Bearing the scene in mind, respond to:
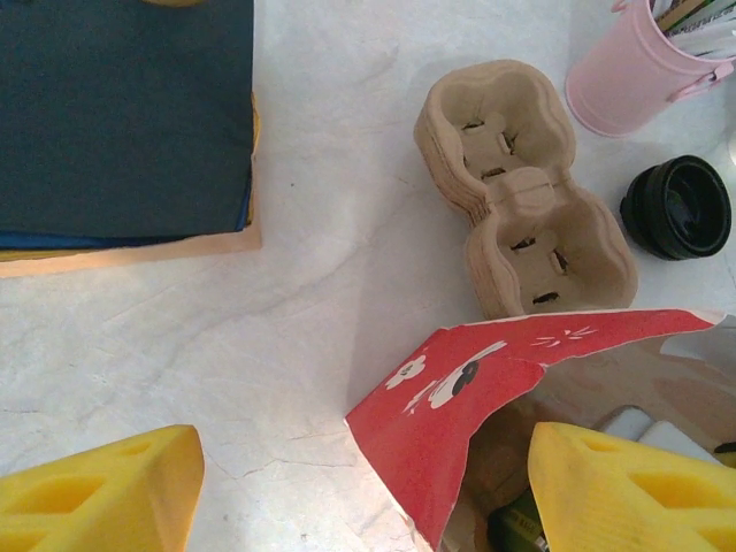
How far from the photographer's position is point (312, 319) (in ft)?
1.236

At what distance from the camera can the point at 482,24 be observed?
1.495 ft

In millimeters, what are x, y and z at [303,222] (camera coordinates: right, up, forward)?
(-51, 48, 393)

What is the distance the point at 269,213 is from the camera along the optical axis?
39.1 centimetres

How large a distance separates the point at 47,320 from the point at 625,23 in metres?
0.522

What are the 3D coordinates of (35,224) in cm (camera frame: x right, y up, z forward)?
(-24.0, 3.9, 32.8)

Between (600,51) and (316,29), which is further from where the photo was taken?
(316,29)

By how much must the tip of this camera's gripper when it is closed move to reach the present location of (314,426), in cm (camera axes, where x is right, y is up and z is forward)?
(-3.8, -8.3, 26.7)

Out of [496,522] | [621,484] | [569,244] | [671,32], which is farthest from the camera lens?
[671,32]

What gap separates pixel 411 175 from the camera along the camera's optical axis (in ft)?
1.355

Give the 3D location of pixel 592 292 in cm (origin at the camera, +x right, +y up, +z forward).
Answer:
(17.5, -1.1, 33.9)

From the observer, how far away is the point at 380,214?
0.402 metres

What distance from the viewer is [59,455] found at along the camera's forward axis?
0.336 metres

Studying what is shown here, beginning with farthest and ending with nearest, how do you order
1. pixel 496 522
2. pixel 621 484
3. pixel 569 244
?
1. pixel 569 244
2. pixel 496 522
3. pixel 621 484

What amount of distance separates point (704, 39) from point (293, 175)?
344 millimetres

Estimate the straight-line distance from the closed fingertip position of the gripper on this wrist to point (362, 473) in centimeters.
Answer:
28.9

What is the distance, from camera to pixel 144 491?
70 millimetres

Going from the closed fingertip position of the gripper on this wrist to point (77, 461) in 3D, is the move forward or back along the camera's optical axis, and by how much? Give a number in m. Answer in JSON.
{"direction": "back", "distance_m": 0.019}

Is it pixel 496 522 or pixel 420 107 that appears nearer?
pixel 496 522

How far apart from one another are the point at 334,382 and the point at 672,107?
1.442 ft

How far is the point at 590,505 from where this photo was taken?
7.0 cm

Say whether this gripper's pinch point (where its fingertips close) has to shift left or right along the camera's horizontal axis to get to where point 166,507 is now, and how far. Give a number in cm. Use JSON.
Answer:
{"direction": "left", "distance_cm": 3.5}

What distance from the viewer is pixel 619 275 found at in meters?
0.323

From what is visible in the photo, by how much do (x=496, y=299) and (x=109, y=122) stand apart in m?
0.324

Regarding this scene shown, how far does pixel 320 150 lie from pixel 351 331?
6.53 inches

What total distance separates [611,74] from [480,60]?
121mm

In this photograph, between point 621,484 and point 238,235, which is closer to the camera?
point 621,484
